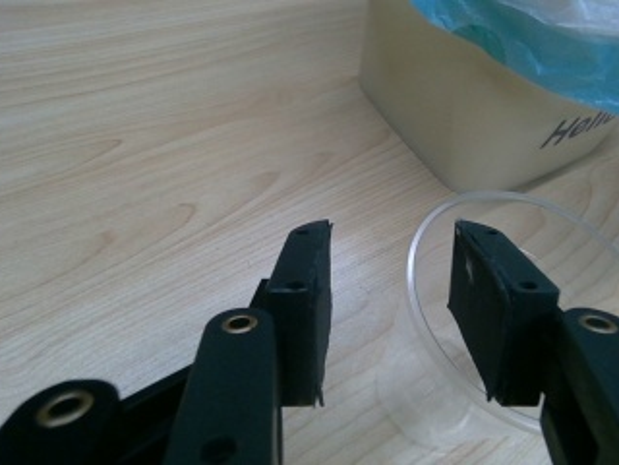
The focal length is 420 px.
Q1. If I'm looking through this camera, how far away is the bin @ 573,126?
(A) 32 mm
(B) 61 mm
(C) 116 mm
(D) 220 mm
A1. (D)

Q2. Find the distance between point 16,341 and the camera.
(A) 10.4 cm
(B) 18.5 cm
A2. (B)

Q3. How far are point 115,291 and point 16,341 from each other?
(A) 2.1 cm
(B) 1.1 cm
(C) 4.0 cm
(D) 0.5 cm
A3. (C)

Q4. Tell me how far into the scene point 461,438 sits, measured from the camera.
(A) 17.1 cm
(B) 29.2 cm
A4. (A)

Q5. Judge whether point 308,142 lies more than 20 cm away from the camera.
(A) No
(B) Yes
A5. (B)

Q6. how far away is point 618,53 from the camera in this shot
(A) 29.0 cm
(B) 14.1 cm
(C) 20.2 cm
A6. (B)

